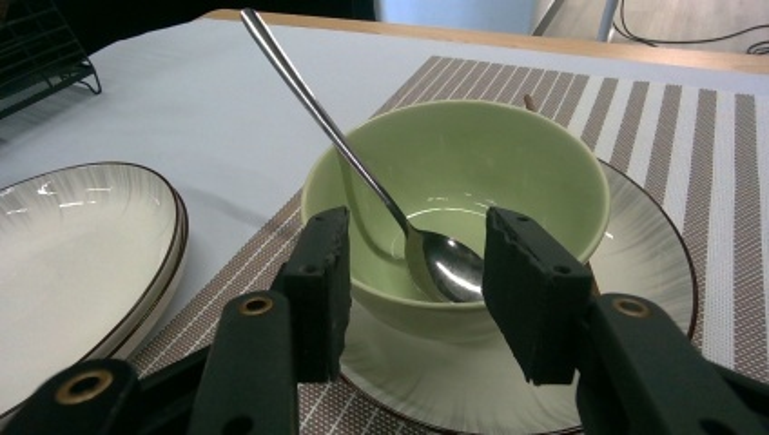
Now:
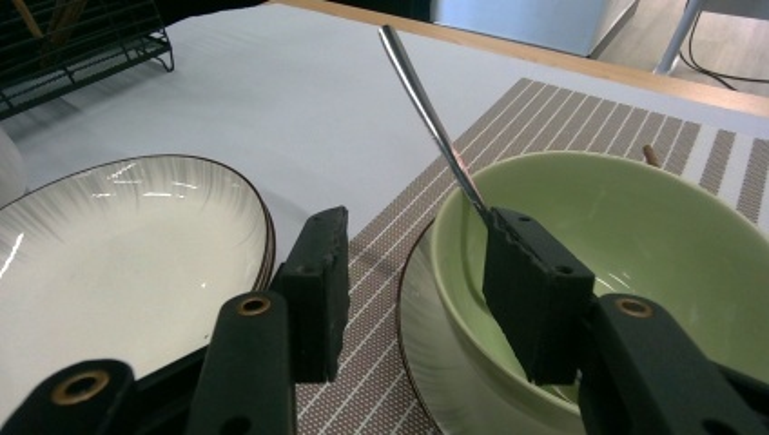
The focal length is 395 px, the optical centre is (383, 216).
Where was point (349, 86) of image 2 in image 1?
[271, 84]
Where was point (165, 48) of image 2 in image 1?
[88, 71]
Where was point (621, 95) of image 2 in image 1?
[522, 59]
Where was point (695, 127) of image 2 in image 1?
[584, 78]
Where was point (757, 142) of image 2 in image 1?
[636, 84]
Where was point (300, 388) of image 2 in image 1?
hidden
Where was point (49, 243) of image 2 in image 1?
out of view
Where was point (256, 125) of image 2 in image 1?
[182, 132]
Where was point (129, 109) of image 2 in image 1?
[57, 133]
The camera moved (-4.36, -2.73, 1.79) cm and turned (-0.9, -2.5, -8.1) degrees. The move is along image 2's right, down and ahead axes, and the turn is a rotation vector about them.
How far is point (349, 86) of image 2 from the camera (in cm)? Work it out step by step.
Match in image 1: (271, 84)
Lens distortion: small
Corrected for the turn = (271, 84) rotated by (0.9, 2.5, 8.1) degrees = (309, 65)
Parallax in x = 309 - 349 = -40 px
Pixels from centre = 309 - 383 = -74 px
Depth = (focal length * move right - pixels from centre * move ahead) / parallax = (395 * (-4.36) - (-74) * 1.79) / (-40) = (-1722.2 - (-132.46)) / (-40) = -1589.74 / (-40) = 39.7 cm
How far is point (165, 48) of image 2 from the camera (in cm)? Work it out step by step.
Match in image 1: (88, 71)
Lens distortion: small
Corrected for the turn = (88, 71) rotated by (0.9, 2.5, 8.1) degrees = (135, 30)
Parallax in x = 135 - 165 = -30 px
Pixels from centre = 135 - 383 = -248 px
Depth = (focal length * move right - pixels from centre * move ahead) / parallax = (395 * (-4.36) - (-248) * 1.79) / (-30) = (-1722.2 - (-443.92)) / (-30) = -1278.28 / (-30) = 42.6 cm
